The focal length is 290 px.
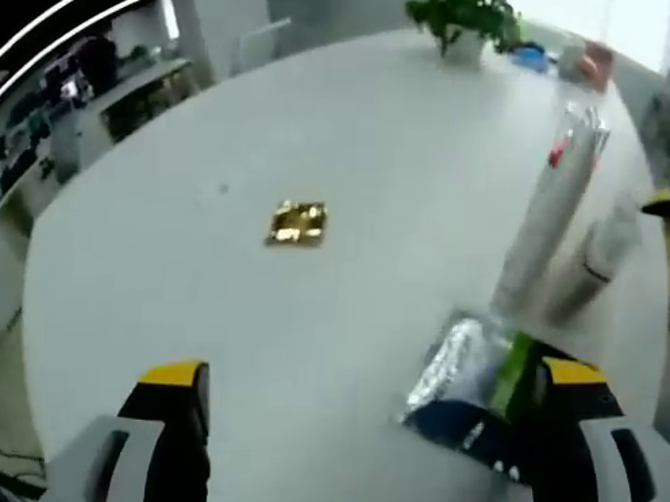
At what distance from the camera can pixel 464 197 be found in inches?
12.51

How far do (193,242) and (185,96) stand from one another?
299.3 centimetres

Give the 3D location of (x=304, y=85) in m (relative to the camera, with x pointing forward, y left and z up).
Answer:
(0.630, 0.085, 0.409)

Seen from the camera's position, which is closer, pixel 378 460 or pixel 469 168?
pixel 378 460

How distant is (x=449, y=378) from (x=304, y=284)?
6.10 inches

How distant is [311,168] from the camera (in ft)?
1.28

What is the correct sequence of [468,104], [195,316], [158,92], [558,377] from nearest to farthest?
[558,377] < [195,316] < [468,104] < [158,92]

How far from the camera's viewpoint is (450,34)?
24.71 inches

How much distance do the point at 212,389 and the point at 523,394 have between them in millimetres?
257

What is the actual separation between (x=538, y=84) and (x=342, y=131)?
68.2 cm

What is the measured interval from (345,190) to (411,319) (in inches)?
7.19

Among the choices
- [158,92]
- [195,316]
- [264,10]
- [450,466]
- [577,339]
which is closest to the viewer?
[450,466]

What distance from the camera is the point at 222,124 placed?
0.54 meters

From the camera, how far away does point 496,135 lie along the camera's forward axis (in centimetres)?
40.4

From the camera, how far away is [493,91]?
1.769 ft

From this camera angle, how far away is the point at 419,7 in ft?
2.06

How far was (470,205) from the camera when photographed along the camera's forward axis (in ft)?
1.01

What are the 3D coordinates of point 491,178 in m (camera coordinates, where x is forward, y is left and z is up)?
(0.335, -0.207, 0.096)

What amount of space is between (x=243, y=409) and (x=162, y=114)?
0.88 meters

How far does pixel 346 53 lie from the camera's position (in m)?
0.83

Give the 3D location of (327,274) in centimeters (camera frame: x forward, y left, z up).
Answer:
(27.6, 0.7, -2.3)

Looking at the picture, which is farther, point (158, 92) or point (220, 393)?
point (158, 92)

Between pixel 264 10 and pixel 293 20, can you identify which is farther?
pixel 293 20
